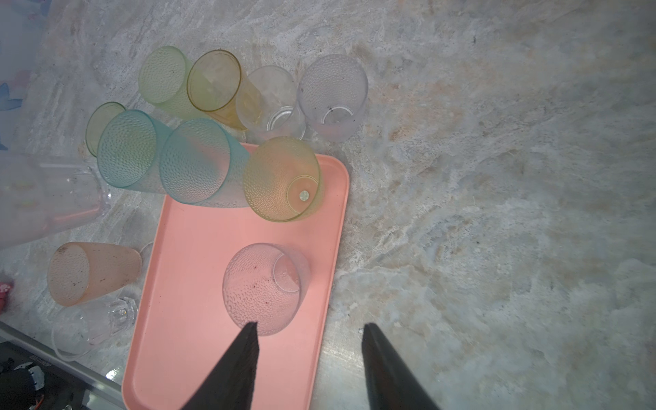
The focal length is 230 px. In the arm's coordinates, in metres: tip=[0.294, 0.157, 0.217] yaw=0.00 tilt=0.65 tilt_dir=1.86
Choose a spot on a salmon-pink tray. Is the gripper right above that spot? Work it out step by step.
Salmon-pink tray: at (185, 329)
Where the gripper would land: (344, 273)
Error right in the picture ~ -0.228 m
Error up in the picture ~ -0.077 m
Picture right, in the arm's axes = (cos(yaw), sin(yaw)) = (cos(0.00), sin(0.00)) = (1.000, 0.000)
Picture up, in the arm's axes = (-sin(yaw), cos(yaw)) = (0.000, 1.000)
Move = error right * picture right + error up * picture up = -0.228 * (1.000, 0.000) + (-0.077) * (0.000, 1.000) = (-0.228, -0.077) m
Goal = tip + move = (0.294, 0.157) + (-0.228, -0.077) = (0.066, 0.080) m
Length of the move = sqrt((-0.228)**2 + (-0.077)**2) = 0.241 m
Lined up (within 0.02 m)? 0.241 >= 0.02, so no
